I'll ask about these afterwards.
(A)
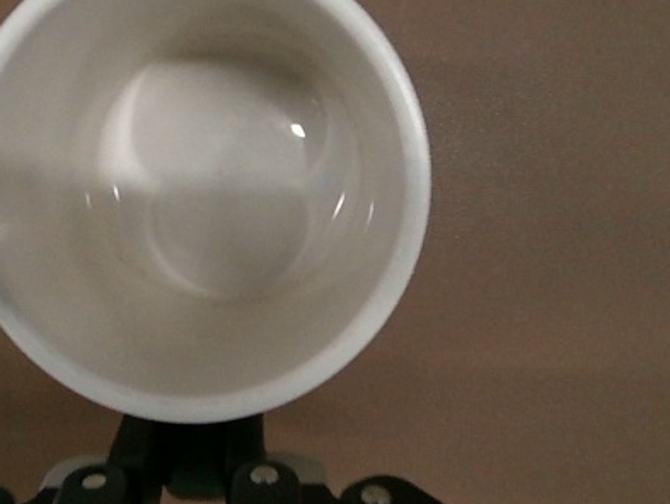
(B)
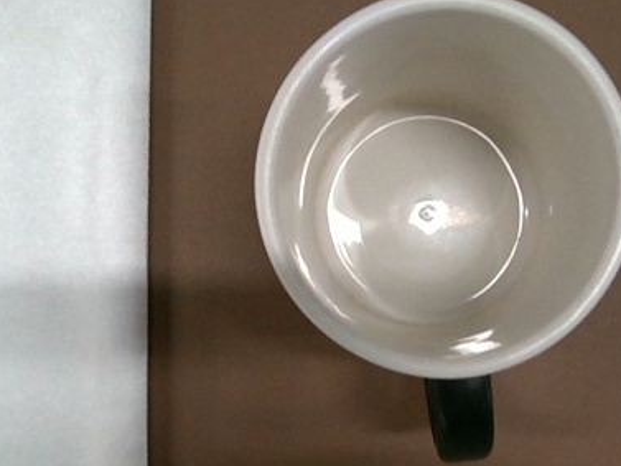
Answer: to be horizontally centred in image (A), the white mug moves right.
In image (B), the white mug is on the right.
